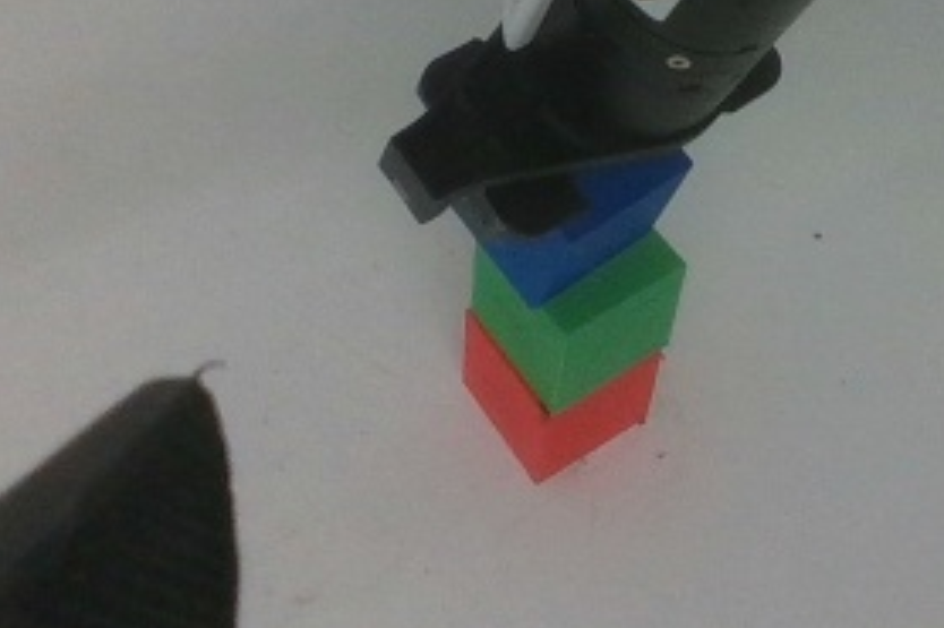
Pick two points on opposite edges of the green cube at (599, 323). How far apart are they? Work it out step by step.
Actual span ≈ 6.2 cm
Edge pixels: (489, 335), (675, 316)
Span in pixels = sqrt((675 - 489)^2 + (335 - 316)^2) = 187 px
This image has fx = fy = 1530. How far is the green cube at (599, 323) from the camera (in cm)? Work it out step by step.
Distance from the camera = focal length * actual span / span in pixels = 1530 * 6.2 / 187 = 50.7 cm
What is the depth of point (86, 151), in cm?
62.7
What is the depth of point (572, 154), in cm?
38.5
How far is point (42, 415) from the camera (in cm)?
54.9
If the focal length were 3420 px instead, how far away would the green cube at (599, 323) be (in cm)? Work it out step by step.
Distance from the camera = focal length * actual span / span in pixels = 3420 * 6.2 / 187 = 113.4 cm
